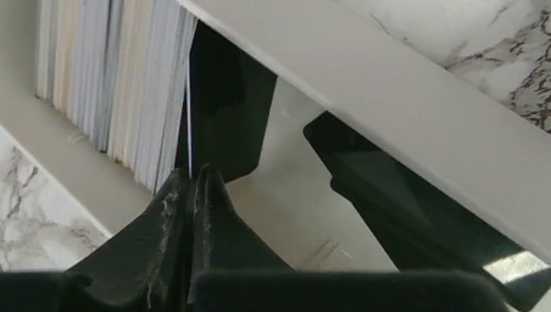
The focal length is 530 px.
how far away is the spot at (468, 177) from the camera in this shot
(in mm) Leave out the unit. 130
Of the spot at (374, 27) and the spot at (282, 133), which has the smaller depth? spot at (374, 27)
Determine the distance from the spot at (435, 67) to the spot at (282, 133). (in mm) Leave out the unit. 72
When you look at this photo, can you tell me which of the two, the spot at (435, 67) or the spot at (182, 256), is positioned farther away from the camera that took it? spot at (435, 67)
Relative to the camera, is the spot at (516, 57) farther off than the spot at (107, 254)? yes
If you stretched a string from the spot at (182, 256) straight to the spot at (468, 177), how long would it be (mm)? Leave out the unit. 74
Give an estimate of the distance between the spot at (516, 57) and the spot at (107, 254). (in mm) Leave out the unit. 153
